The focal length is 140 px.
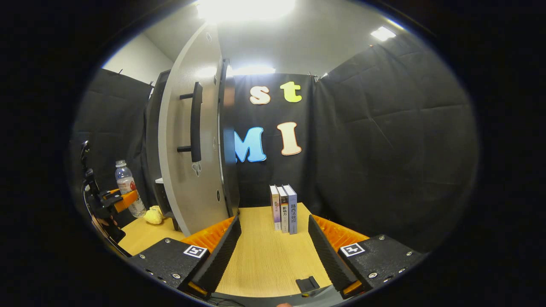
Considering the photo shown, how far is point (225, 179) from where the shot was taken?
1.616 ft

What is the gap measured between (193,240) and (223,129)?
1.532 feet

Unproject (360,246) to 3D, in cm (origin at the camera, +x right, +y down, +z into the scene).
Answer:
(5.9, 6.9, 5.8)

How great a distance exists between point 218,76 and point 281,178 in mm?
888

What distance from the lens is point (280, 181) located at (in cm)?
105.4

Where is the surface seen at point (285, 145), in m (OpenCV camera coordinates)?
(0.095, -0.104, 1.074)

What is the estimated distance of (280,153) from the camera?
106.7 centimetres

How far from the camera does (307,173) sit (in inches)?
42.02

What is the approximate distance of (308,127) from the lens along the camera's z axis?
109.7 cm

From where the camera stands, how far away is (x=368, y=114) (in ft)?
2.09

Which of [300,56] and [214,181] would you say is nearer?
[214,181]

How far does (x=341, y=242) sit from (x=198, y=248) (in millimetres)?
111

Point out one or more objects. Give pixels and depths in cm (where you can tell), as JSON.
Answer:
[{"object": "door", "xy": [192, 149]}, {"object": "bottle", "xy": [126, 187]}, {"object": "wooden table", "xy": [264, 260], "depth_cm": 38.3}, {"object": "small black clip", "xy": [308, 283]}]

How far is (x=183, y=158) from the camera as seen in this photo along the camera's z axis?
180mm

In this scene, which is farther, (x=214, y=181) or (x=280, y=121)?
(x=280, y=121)

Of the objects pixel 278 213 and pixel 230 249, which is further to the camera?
pixel 278 213

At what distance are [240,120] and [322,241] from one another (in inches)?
43.56

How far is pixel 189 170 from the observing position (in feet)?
0.66
